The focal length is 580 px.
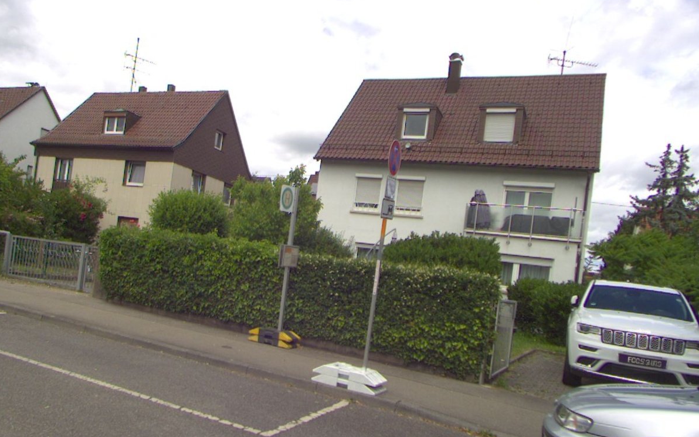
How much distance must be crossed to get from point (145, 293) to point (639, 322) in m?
8.41

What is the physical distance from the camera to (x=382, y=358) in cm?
898

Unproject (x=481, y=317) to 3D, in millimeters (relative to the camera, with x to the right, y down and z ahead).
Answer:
(1836, 1352, 8428)

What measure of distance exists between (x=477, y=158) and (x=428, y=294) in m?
15.8

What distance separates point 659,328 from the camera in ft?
29.3

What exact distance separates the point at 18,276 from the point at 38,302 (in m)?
5.37

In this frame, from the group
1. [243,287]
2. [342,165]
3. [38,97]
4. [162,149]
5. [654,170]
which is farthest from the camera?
[654,170]

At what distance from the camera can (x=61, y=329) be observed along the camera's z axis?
8.46 m

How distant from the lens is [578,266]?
69.2 feet

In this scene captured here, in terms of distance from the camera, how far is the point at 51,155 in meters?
31.3

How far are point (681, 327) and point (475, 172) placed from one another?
15067mm

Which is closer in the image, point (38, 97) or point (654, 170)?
point (38, 97)

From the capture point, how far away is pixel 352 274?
364 inches

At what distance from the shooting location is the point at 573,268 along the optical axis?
2057 cm

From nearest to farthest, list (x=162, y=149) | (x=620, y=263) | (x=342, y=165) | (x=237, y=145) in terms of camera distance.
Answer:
(x=620, y=263) < (x=342, y=165) < (x=162, y=149) < (x=237, y=145)

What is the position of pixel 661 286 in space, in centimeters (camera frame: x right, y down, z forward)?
(641, 139, 1292)

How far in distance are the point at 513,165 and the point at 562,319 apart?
8.51 meters

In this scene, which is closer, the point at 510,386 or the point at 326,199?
the point at 510,386

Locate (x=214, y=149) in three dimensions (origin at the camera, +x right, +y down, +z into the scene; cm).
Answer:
(-755, -370, 3192)

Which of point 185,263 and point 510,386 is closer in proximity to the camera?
point 510,386

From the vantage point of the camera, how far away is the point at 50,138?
32.0 meters

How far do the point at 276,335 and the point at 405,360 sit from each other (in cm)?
204

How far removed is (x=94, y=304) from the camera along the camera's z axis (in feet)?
36.0
